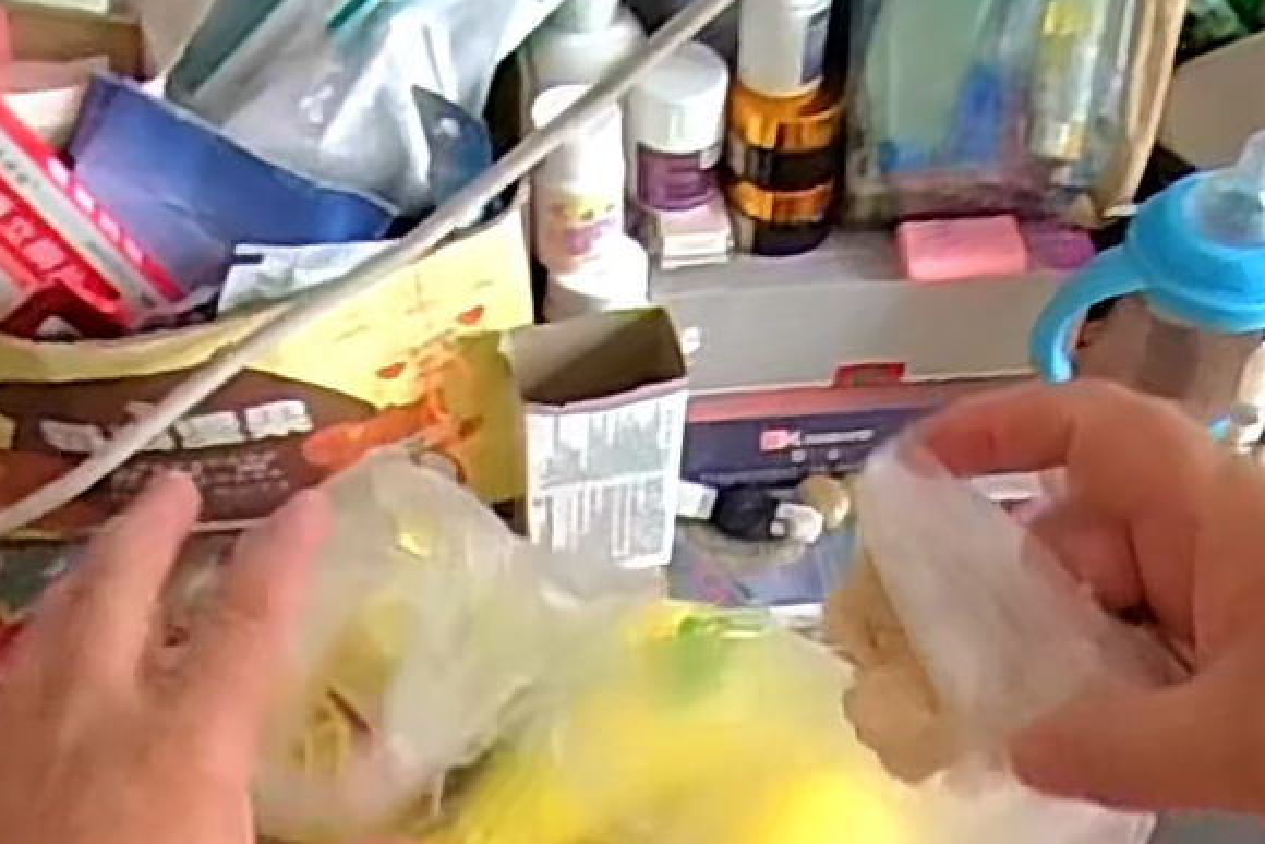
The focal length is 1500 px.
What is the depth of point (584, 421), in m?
0.572
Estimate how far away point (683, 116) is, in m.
0.558
